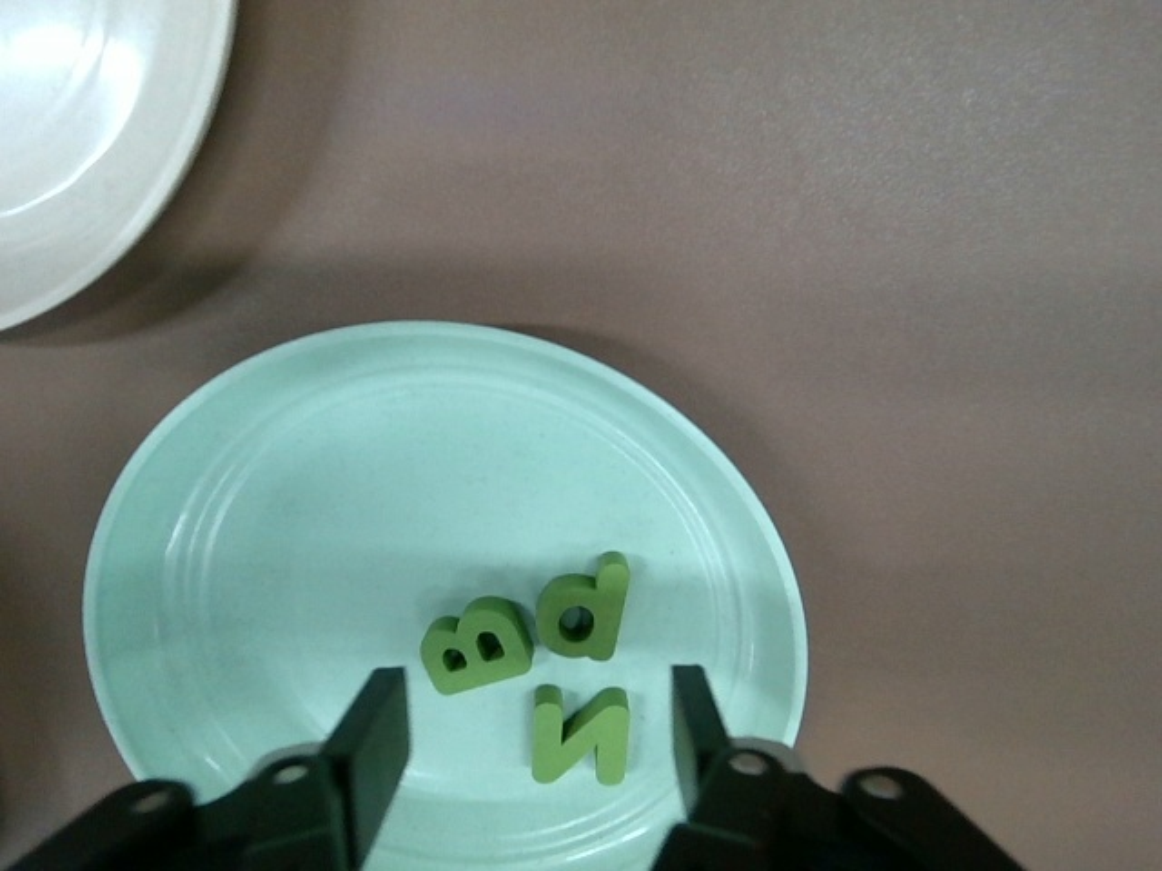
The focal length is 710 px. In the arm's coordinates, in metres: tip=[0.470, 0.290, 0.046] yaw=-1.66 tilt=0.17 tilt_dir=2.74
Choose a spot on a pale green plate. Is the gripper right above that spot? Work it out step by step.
Pale green plate: at (273, 527)
Where the gripper would land: (552, 607)
Offset right in the image ~ -0.081 m
Offset up in the image ~ 0.023 m
Image right, in the arm's axes = (cos(yaw), sin(yaw)) = (cos(-1.66), sin(-1.66)) = (-0.089, -0.996)
Image up, in the arm's axes = (-sin(yaw), cos(yaw)) = (0.996, -0.089)
Move = offset right * image right + offset up * image up = -0.081 * (-0.089, -0.996) + 0.023 * (0.996, -0.089) = (0.030, 0.079) m
New position = tip + move = (0.470, 0.290) + (0.030, 0.079) = (0.500, 0.369) m
Distance to move = sqrt(0.030**2 + 0.079**2) = 0.085 m
Lined up (within 0.02 m)? 0.085 >= 0.02, so no
